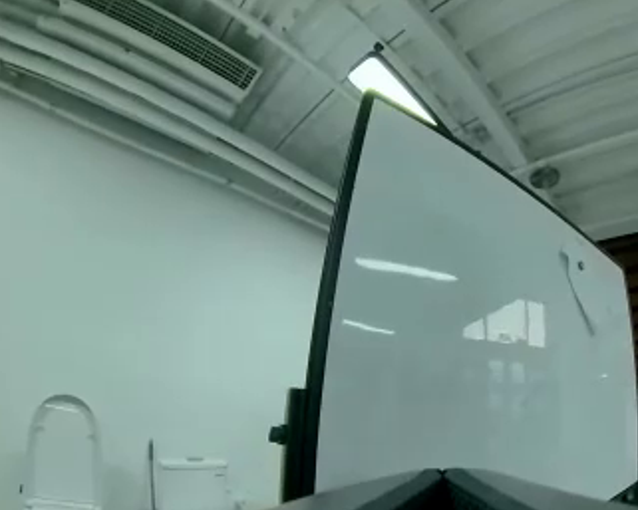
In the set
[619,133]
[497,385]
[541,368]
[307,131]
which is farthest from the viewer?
[307,131]

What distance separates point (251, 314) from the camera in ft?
7.04

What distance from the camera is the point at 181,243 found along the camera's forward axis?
212.8cm

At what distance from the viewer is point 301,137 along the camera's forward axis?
7.452 feet

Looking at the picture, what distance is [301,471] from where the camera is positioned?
0.31 meters

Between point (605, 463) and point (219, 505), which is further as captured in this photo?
point (219, 505)

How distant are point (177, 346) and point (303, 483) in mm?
1853

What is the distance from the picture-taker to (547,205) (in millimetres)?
694

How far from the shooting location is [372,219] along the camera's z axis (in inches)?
19.05

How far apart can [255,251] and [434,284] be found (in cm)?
193.6

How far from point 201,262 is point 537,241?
2.02 m

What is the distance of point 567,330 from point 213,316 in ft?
6.59

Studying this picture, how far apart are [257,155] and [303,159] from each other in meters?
0.53

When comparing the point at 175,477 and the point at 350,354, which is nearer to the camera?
the point at 350,354

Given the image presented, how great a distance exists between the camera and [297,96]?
6.468 feet

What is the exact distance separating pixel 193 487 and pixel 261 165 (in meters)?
2.00

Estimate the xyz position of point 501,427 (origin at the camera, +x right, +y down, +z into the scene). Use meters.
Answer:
(0.314, 0.312, 0.410)

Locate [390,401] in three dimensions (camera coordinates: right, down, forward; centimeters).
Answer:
(9.2, 20.7, 38.3)

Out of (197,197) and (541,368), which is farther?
(197,197)

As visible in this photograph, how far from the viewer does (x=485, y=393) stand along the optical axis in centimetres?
42.7

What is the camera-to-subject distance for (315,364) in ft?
1.24

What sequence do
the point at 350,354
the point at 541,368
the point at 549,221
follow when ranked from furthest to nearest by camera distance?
the point at 549,221 → the point at 541,368 → the point at 350,354

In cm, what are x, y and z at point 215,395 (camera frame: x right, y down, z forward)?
(-71.5, 87.5, 188.9)
